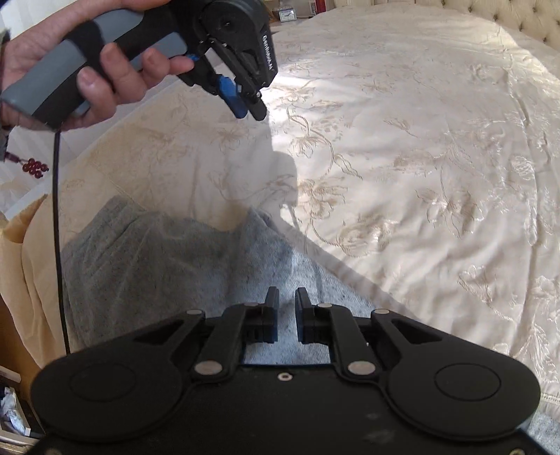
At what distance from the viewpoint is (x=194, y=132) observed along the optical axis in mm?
461

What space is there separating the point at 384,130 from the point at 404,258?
22.0cm

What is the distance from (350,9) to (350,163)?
148.0cm

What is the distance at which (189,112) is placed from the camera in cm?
52.7

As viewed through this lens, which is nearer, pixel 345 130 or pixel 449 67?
pixel 345 130

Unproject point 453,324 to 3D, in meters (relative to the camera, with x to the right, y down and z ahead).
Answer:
(0.153, 0.087, 0.193)

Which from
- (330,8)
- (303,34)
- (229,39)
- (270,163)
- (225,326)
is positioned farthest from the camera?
(330,8)

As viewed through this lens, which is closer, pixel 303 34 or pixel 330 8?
pixel 303 34

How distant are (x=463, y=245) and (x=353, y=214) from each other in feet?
0.428

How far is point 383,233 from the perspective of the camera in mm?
265

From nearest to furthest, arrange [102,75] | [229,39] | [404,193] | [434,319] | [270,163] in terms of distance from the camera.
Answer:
[102,75], [229,39], [434,319], [404,193], [270,163]

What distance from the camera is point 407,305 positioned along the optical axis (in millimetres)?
214

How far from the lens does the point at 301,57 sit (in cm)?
64.8

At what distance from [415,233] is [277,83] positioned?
0.463 m

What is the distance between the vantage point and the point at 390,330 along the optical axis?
0.073 meters

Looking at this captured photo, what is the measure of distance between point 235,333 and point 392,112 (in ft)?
1.440

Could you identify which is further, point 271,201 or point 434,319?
point 271,201

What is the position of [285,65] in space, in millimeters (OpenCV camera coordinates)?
(-4, -446, 613)

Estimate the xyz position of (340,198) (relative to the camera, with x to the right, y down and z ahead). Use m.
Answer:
(0.063, -0.036, 0.304)

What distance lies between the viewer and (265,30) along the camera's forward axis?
0.441 ft

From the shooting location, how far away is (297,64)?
606mm

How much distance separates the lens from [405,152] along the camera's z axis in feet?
1.079

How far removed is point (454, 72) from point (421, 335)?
0.720 metres
